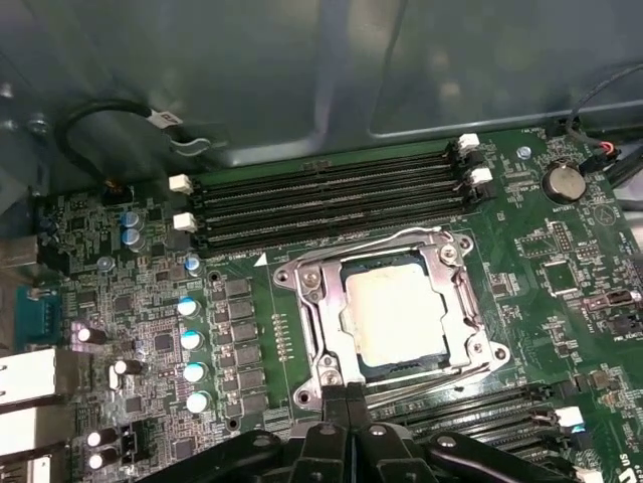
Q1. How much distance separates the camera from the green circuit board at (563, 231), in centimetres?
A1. 21.1 cm

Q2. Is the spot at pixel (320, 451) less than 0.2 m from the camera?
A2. yes

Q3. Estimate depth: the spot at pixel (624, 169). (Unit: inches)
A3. 9.3 in

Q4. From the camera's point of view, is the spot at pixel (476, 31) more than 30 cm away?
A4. no

